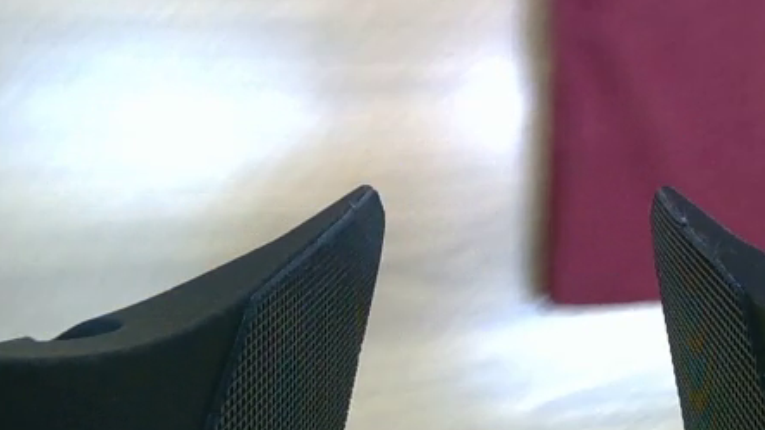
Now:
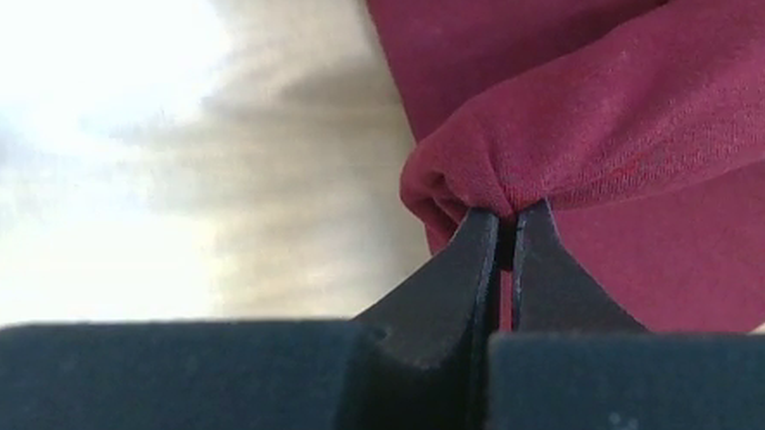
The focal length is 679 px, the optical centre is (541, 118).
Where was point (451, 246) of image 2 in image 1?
on the gripper
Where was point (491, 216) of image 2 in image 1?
on the gripper
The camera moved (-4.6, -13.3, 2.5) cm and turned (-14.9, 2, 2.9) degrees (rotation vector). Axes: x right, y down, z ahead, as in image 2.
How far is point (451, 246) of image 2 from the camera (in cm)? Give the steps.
Match in image 1: it moves with the camera, so can't triangulate
Estimated depth ~ 10.7 cm
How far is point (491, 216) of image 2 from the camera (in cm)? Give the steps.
Match in image 1: it moves with the camera, so can't triangulate
Estimated depth ~ 12.4 cm
